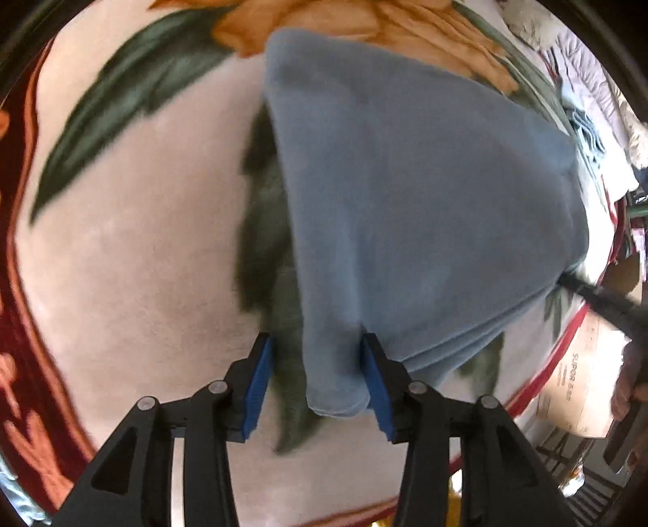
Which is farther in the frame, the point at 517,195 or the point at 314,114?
the point at 517,195

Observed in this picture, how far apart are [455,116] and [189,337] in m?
0.217

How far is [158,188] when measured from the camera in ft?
0.359

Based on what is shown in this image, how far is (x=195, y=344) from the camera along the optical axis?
0.364 ft

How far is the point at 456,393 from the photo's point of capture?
0.139 metres

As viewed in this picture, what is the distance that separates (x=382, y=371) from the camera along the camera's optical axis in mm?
86

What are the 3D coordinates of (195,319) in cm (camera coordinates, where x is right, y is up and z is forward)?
(-5.8, -2.1, 11.1)

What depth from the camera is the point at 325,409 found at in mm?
108

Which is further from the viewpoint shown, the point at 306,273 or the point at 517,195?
the point at 517,195

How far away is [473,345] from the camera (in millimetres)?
128

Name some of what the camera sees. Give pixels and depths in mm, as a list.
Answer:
- blanket [142,243]: 108 mm

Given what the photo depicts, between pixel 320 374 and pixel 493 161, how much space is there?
0.183 m

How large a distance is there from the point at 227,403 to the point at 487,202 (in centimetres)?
18.0

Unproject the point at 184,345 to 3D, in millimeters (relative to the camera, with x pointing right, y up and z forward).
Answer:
(-65, -34, 110)

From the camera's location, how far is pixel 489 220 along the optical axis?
0.129 m

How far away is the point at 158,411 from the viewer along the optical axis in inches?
2.51
